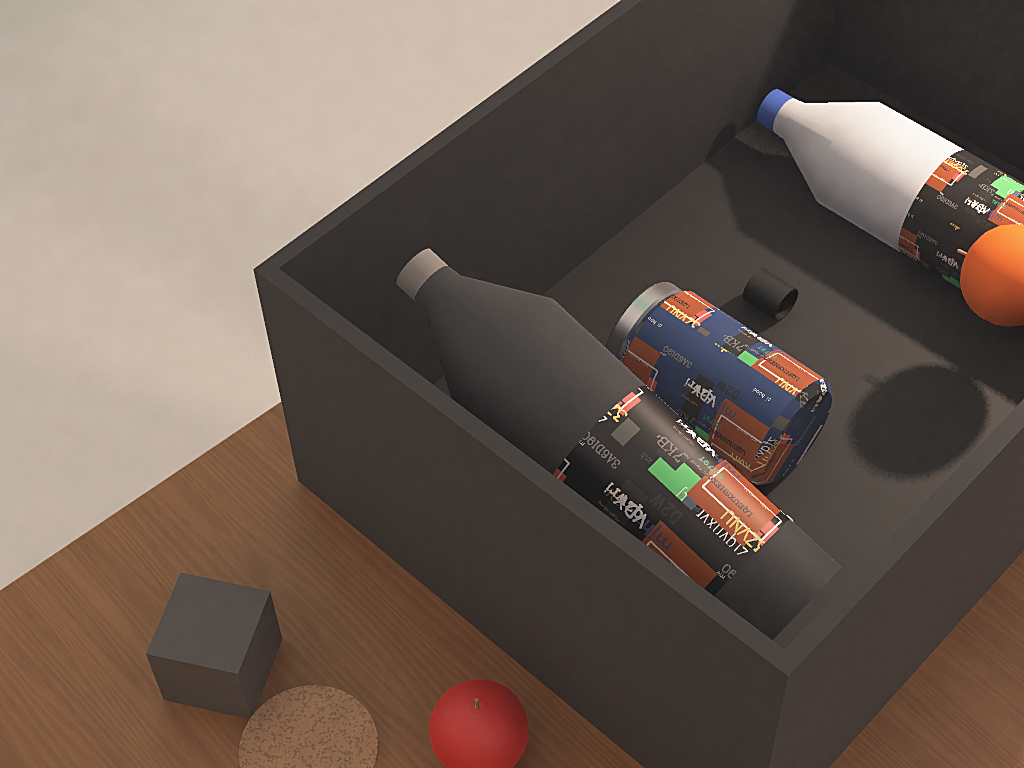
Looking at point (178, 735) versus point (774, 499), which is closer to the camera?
point (178, 735)

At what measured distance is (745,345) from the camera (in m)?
1.149

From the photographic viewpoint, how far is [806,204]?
1.343 meters

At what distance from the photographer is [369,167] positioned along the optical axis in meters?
2.615

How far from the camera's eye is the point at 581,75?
3.806ft

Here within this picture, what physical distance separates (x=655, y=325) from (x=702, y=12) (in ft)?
0.797

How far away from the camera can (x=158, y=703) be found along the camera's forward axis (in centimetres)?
109.1

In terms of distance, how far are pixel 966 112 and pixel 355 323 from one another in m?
0.553

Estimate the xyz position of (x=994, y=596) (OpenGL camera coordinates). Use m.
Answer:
(0.316, -0.139, -1.125)

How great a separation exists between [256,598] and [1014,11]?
69.9 cm

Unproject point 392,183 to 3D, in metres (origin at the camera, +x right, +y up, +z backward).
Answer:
(-0.074, 0.124, -1.063)

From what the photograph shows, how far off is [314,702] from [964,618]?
1.386 feet

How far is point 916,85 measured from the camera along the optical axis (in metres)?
1.386

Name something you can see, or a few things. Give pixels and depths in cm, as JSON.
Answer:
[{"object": "cap", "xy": [770, 294], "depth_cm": 125.3}, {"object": "cube", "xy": [215, 645], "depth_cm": 104.8}]

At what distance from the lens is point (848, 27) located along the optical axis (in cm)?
140.2

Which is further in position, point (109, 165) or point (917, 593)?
point (109, 165)

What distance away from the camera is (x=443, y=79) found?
2.733 metres
